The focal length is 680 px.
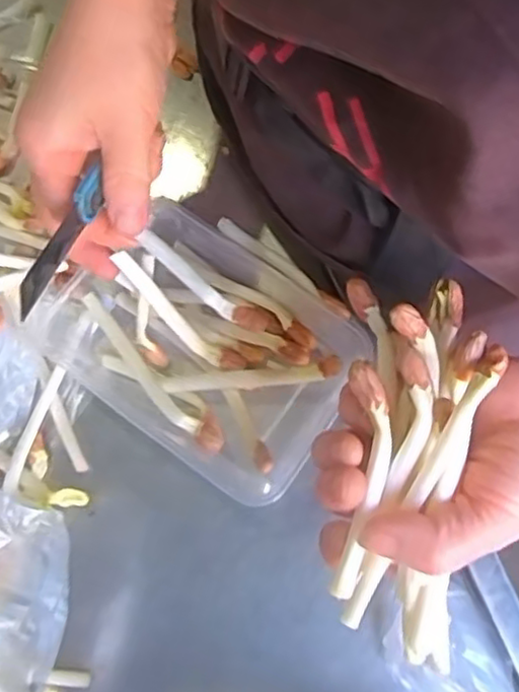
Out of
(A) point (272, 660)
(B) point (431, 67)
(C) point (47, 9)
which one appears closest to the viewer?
(B) point (431, 67)

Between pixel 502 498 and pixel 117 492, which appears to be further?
pixel 117 492

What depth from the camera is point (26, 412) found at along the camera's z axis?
1.369 feet

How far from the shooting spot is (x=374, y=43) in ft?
0.522

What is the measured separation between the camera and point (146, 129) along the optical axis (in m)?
0.304

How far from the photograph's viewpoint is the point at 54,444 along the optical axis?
0.419m

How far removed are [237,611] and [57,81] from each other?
0.283 meters

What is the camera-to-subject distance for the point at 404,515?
26.1 cm

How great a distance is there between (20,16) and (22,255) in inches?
6.78

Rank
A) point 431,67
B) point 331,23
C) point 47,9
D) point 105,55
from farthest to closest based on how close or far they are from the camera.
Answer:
point 47,9 → point 105,55 → point 331,23 → point 431,67

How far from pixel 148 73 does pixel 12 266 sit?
7.13 inches

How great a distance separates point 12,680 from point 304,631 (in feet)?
0.471

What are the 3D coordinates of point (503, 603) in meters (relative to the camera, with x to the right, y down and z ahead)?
(0.132, 0.137, 0.371)

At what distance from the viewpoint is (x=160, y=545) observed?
0.404 m

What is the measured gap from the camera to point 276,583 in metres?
0.389

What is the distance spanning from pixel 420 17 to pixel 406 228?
0.524 ft

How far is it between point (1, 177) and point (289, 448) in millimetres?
255

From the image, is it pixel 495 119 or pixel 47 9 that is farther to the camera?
pixel 47 9

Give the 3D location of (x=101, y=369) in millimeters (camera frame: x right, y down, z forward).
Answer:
(-93, 12, 425)

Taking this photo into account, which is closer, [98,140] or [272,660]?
[98,140]

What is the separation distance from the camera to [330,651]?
38.1cm

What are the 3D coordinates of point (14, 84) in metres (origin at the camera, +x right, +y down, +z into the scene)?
(-0.164, -0.177, 0.461)

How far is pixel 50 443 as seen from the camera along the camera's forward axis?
41.8 centimetres
